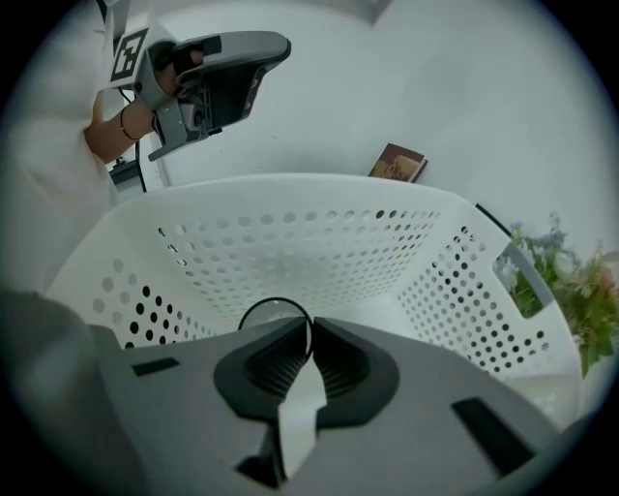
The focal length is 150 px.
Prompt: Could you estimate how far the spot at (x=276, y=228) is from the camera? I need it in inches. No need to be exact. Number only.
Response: 4

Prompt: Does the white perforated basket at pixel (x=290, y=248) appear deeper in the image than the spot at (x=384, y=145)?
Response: no

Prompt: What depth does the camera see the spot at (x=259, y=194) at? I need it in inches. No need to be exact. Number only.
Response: 3

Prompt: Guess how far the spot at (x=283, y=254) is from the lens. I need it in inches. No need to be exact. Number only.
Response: 5

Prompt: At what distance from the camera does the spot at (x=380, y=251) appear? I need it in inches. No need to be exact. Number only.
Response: 6

